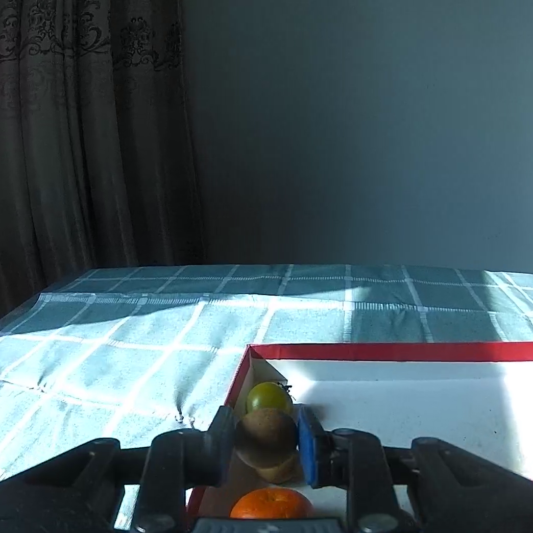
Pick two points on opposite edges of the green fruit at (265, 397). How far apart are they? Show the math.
True size ≈ 3.2 cm
Endpoints: (246, 397), (291, 399)
Size in the image = √((291 − 246)² + (399 − 397)²) = 45 px
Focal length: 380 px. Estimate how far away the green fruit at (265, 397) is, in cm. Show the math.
Distance from the camera = focal length × true size ÷ size in the image = 380 × 3.2 ÷ 45 = 27.0 cm
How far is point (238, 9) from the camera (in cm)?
92.6
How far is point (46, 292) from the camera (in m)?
0.560
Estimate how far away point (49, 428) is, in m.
0.278
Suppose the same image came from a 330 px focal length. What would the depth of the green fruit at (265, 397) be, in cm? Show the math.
Distance from the camera = focal length × true size ÷ size in the image = 330 × 3.2 ÷ 45 = 23.5 cm
